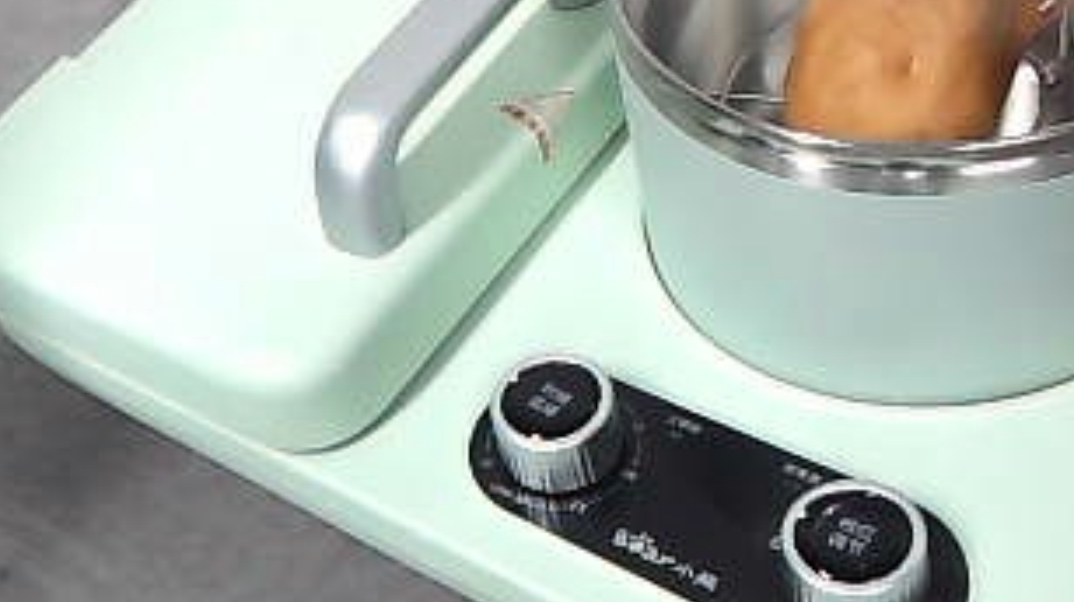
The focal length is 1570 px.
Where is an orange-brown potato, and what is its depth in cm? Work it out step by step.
Location: (918, 29)
Edges: (799, 21), (1040, 21)
Size in pixels = 1040 - 799 = 241 px
Actual size ≈ 6.0 cm
Depth = focal length × actual size / size in pixels = 1570 × 6.0 / 241 = 39.1 cm
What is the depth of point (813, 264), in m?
0.38
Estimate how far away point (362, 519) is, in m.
0.44
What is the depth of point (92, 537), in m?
0.52
